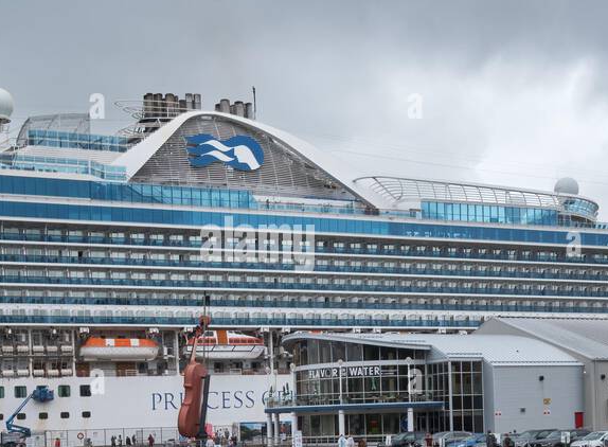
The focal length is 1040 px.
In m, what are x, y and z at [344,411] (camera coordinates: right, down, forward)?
(2.43, 11.25, 61.55)

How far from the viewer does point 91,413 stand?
74166 millimetres

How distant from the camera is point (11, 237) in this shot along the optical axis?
75.0 m

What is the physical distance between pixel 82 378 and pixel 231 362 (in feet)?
37.6

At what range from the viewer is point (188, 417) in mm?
63929

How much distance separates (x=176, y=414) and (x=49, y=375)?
9788mm

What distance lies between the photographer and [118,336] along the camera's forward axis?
76306 millimetres

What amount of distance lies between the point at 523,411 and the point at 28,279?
120ft

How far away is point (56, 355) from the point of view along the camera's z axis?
73.9 meters

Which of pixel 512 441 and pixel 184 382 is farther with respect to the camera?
pixel 184 382

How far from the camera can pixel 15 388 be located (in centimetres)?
7202

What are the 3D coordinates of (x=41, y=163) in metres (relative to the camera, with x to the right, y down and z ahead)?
(-20.01, -4.54, 78.80)

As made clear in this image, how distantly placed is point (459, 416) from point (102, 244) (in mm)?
31695

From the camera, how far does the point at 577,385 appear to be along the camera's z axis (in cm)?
6162

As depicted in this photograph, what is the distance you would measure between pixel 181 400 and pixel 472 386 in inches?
968

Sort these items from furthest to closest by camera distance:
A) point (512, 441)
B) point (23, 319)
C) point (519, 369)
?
point (23, 319)
point (519, 369)
point (512, 441)

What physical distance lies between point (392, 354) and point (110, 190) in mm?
28117

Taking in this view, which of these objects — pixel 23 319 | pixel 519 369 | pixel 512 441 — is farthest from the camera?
pixel 23 319

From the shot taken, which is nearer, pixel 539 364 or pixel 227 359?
pixel 539 364

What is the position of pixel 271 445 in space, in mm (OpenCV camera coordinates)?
(-2013, 13836, 63862)

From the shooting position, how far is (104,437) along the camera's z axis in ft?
241

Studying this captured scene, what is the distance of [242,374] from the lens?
78942mm

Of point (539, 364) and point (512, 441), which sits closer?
point (512, 441)
